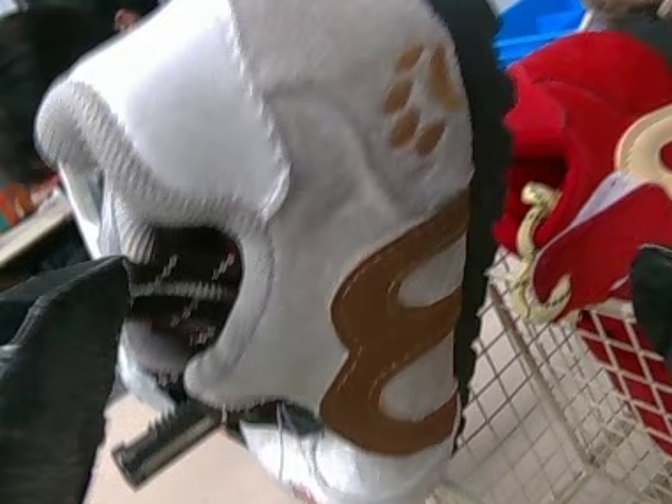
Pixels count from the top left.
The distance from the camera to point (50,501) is 7.2cm.
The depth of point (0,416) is 6.4cm.
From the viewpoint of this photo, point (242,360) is 12.5cm away.
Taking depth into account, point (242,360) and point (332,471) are 4.4cm apart.
